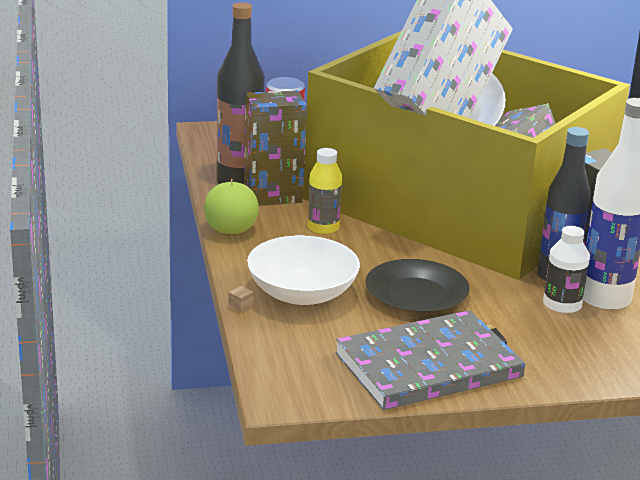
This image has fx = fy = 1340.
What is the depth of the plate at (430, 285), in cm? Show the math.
Physical size ≈ 14.7 cm
Endpoints: (366, 285), (468, 285)
Size in pixels = 468 − 366 = 102 px
Depth = focal length × physical size / size in pixels = 1340 × 14.7 / 102 = 193.1 cm
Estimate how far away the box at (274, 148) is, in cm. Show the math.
Physical size ≈ 18.1 cm
Endpoints: (274, 204), (276, 91)
Size in pixels = √((276 − 274)² + (204 − 91)²) = 113 px
Depth = focal length × physical size / size in pixels = 1340 × 18.1 / 113 = 214.6 cm
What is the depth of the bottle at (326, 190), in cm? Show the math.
Physical size ≈ 4.7 cm
Endpoints: (309, 190), (340, 191)
Size in pixels = √((340 − 309)² + (191 − 190)²) = 31 px
Depth = focal length × physical size / size in pixels = 1340 × 4.7 / 31 = 203.2 cm
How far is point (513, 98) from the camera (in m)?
2.200
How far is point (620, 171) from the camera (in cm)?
181.8
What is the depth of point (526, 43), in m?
2.524
